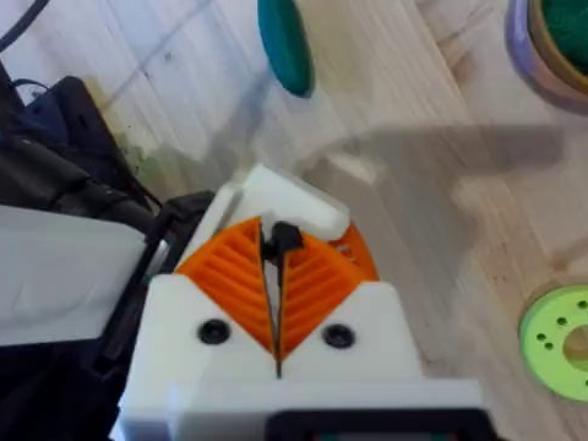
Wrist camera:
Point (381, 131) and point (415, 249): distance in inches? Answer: 4 inches
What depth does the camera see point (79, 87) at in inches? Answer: 16 inches
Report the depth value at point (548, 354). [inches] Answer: 14 inches
